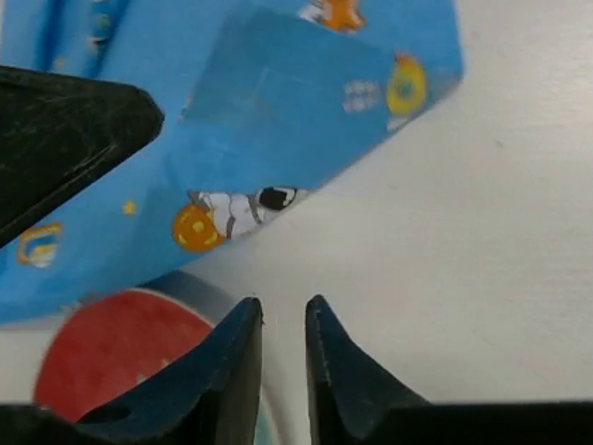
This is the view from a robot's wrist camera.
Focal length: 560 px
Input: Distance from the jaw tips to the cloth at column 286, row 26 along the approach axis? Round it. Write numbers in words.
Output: twenty-three centimetres
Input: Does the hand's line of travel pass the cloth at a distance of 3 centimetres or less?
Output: no
